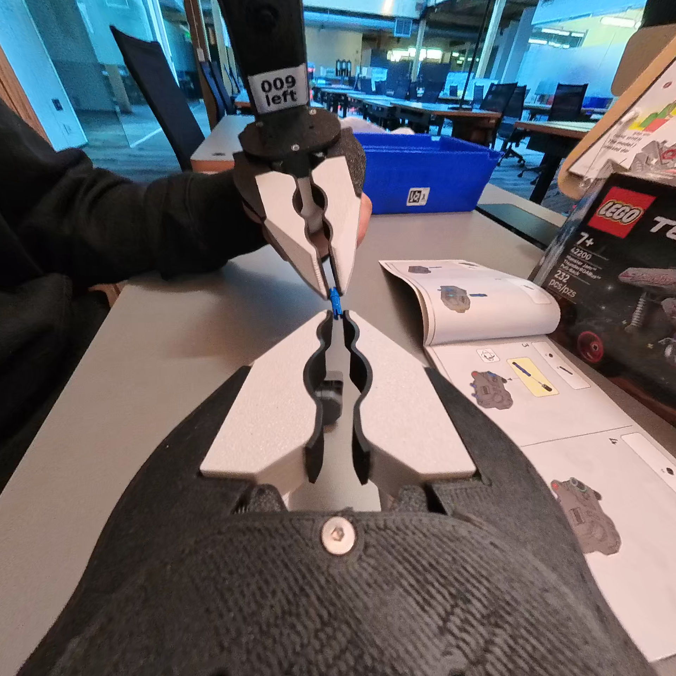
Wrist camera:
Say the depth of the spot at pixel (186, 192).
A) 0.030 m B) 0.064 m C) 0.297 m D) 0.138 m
C)
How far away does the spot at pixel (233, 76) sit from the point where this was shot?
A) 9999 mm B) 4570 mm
B)
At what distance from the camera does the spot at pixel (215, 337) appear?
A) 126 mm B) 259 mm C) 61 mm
B)
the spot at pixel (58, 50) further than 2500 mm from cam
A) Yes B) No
A)
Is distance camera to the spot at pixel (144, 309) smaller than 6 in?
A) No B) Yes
A)
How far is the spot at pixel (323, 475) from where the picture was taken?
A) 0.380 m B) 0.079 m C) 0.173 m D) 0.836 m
C)
